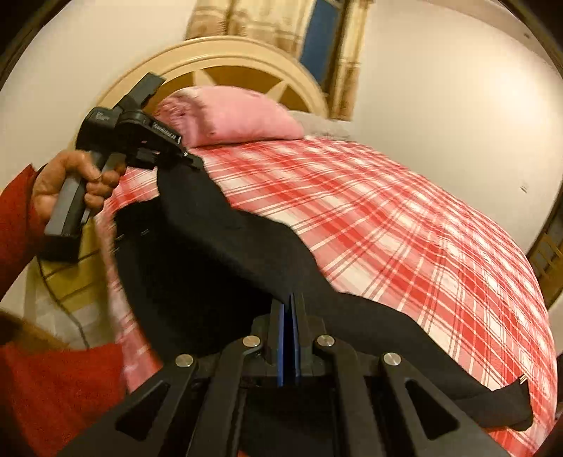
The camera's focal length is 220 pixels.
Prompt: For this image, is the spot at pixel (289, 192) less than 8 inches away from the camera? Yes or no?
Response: No.

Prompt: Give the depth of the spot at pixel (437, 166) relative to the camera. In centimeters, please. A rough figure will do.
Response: Roughly 152 centimeters.

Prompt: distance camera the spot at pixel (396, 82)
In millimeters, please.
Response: Its depth is about 1376 millimeters.

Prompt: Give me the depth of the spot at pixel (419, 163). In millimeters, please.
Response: Approximately 1590 millimeters.

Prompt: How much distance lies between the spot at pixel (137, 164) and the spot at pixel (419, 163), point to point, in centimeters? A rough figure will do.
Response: The distance is about 208 centimeters.

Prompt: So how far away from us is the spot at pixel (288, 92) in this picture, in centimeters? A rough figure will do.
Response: Close to 122 centimeters.

